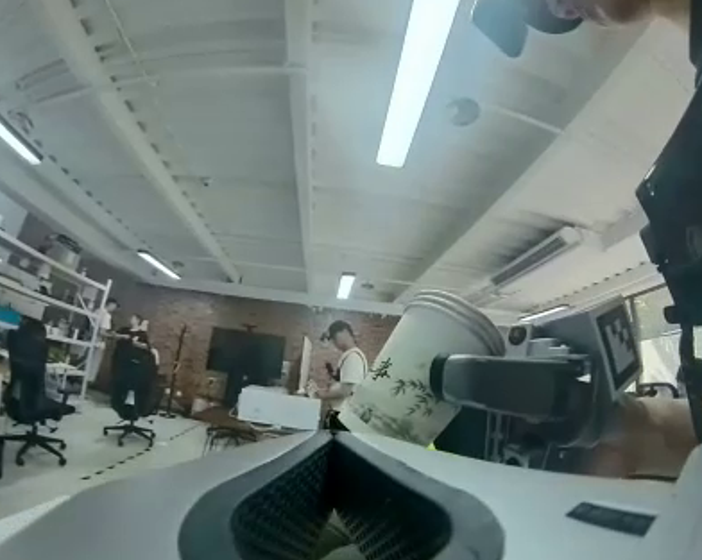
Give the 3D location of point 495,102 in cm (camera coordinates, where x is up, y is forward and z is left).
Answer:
(118.9, 154.8, -97.0)

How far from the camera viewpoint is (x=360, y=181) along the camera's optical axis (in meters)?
2.473

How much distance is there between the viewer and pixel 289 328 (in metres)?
4.950

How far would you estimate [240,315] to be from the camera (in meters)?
4.864

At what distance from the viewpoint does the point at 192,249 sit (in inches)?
162.62

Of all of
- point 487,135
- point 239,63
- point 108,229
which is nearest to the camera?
point 239,63

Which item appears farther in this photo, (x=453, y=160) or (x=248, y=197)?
(x=248, y=197)

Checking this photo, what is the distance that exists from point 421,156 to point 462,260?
211.3 cm

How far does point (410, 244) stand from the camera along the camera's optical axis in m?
3.494

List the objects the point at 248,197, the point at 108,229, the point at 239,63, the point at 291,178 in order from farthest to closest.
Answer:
the point at 108,229
the point at 248,197
the point at 291,178
the point at 239,63

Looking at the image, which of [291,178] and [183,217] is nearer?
[291,178]

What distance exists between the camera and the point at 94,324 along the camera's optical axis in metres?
2.872

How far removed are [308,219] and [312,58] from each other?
158.9cm

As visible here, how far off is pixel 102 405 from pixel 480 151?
581.5cm

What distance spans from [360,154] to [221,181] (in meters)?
1.455

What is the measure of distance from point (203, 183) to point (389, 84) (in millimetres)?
2048

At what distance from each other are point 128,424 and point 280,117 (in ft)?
11.925

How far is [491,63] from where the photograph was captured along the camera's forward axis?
129.4 cm

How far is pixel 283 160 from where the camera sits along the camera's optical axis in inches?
88.60

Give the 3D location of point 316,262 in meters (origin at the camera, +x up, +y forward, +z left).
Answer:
(0.287, 4.284, 0.553)

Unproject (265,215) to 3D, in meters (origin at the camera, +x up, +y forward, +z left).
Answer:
(0.778, 3.112, 1.007)

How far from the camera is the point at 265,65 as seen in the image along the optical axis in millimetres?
1424

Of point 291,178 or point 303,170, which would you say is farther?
point 291,178
